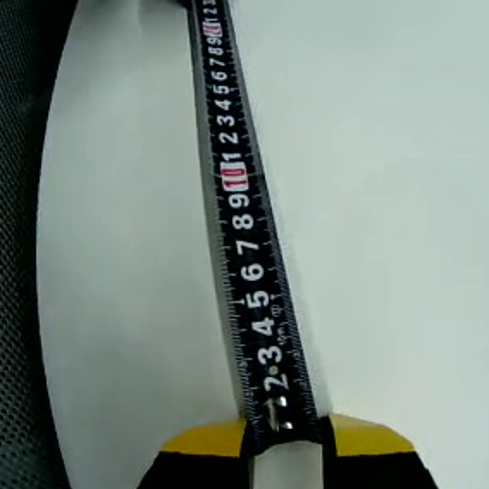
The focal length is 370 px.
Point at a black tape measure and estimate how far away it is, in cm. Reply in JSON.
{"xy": [266, 341], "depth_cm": 12.4}
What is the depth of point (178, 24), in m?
0.189
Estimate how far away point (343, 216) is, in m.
0.149
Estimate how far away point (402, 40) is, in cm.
17.9
